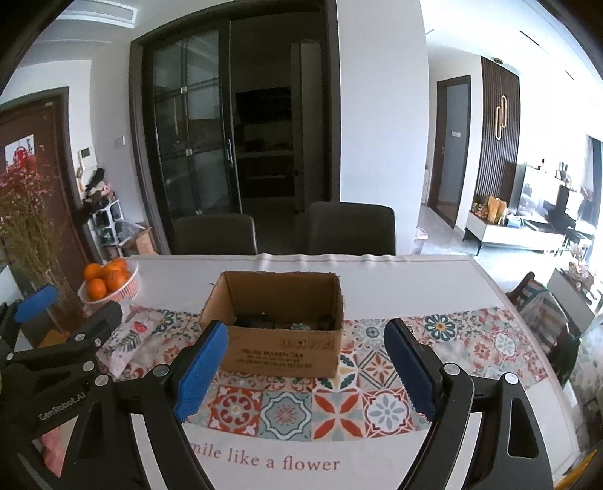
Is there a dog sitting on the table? No, there is no dog on the table.
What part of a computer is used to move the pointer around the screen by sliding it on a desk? The mouse
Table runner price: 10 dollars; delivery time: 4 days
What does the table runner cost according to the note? The table runner costs 10 dollars.
Find the depth of the spot at (456, 149). Measure in feet. Roughly is fine. 9
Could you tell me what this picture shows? Black robot grippers with blue pads reach over a white dining table holding an open cardboard box, a basket of orange fruit and a patterned runner, with a bright home behind it.
